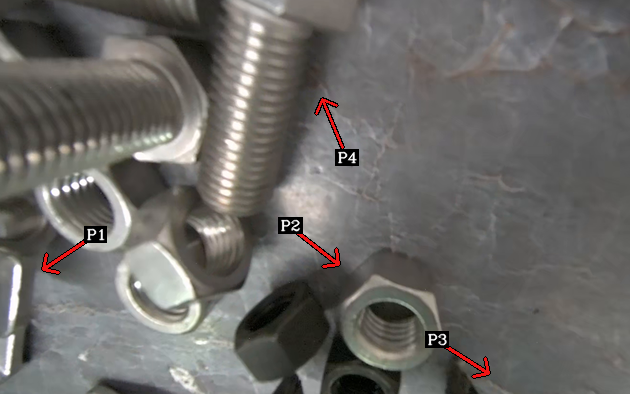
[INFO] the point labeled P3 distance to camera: 3.3 inches
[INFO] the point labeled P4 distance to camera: 2.9 inches
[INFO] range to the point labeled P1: 4.7 inches
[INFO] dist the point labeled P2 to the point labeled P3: 2.1 inches
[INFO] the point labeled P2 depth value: 3.4 inches
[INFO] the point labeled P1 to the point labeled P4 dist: 4.2 inches
